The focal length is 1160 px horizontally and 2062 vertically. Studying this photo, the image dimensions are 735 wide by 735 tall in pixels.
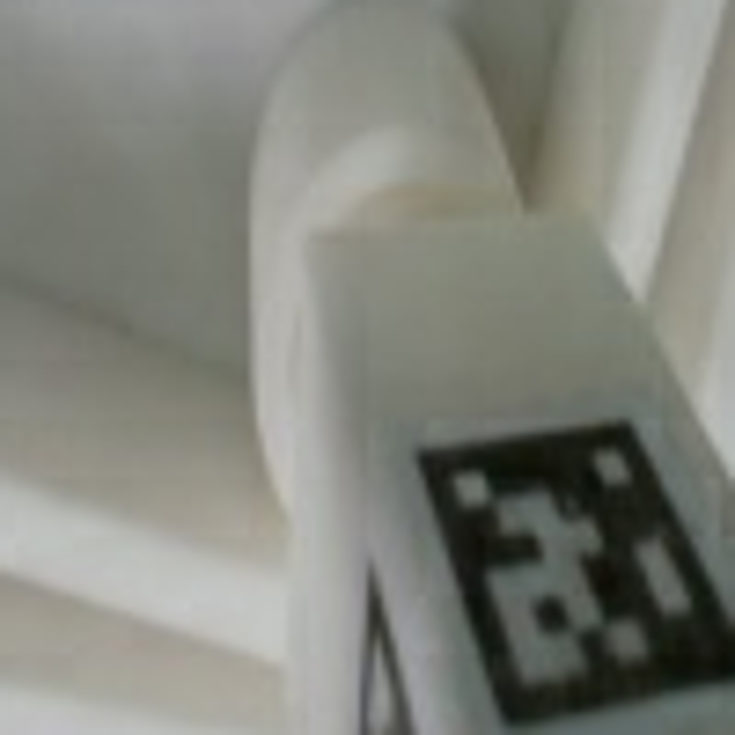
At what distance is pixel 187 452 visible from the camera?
15.0cm

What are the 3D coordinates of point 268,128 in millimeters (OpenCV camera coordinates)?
(-13, -17, 147)

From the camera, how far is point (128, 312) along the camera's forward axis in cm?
15.7

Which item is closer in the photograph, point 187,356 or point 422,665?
point 422,665

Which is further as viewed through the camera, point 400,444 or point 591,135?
point 591,135

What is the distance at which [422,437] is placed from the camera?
99 mm

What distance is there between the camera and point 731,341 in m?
0.138

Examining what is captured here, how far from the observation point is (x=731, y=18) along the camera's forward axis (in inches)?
5.05

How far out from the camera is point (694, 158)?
13.3 cm

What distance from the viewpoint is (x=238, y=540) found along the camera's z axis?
14.4 cm

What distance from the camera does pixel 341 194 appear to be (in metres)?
0.128

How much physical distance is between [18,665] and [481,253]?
6.5cm

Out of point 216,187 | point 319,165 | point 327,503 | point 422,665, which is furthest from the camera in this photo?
point 216,187

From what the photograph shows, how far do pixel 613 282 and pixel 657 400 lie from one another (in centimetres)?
1.3

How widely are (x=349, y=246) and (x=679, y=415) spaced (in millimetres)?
33

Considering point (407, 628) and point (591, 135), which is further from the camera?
point (591, 135)

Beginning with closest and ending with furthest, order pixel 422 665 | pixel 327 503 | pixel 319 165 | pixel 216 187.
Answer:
1. pixel 422 665
2. pixel 327 503
3. pixel 319 165
4. pixel 216 187

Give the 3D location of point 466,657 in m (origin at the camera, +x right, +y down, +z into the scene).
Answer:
(0.007, 0.012, 0.084)

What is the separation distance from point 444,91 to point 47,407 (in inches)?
2.11

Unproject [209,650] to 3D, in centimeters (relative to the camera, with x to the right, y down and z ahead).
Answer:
(-2.0, 2.0, 14.8)

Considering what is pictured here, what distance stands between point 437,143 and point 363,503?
0.124 ft

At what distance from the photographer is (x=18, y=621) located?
0.468 feet
